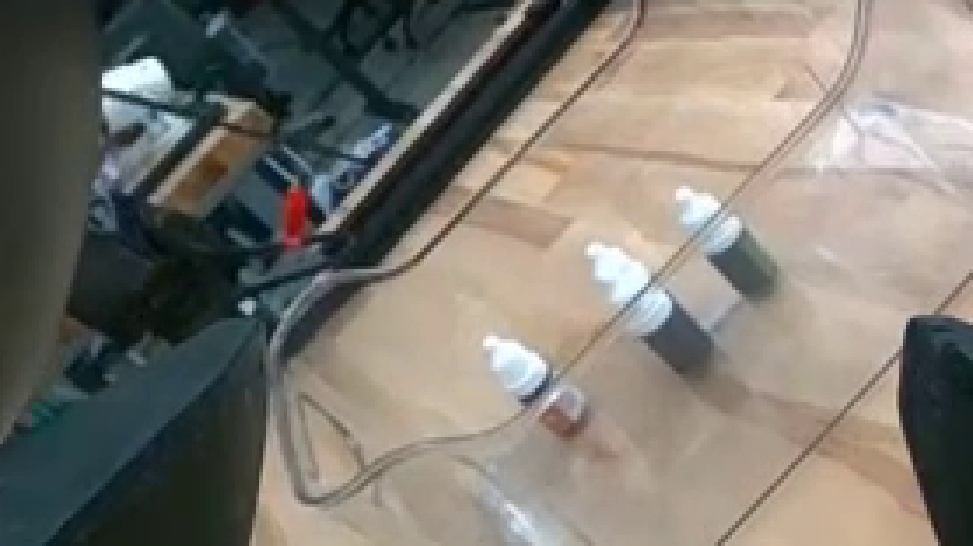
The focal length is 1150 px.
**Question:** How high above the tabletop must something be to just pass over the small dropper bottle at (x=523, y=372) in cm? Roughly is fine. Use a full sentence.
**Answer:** Measured up from the tabletop, the highest point of the small dropper bottle at (x=523, y=372) is at 4 centimetres.

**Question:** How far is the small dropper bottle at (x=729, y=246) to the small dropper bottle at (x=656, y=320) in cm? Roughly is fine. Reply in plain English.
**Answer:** Straight-line distance, the small dropper bottle at (x=729, y=246) to the small dropper bottle at (x=656, y=320): 4 centimetres.

